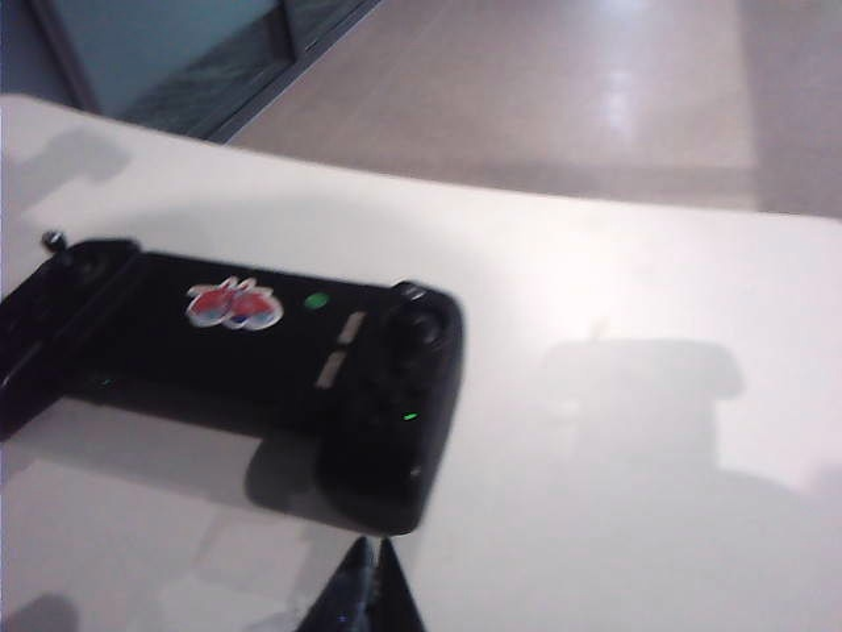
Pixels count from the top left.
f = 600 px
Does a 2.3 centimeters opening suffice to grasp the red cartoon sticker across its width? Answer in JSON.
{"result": false}
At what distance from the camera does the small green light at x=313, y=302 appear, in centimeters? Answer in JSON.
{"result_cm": 27.6}
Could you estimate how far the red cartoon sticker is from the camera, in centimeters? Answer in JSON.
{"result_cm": 27.8}
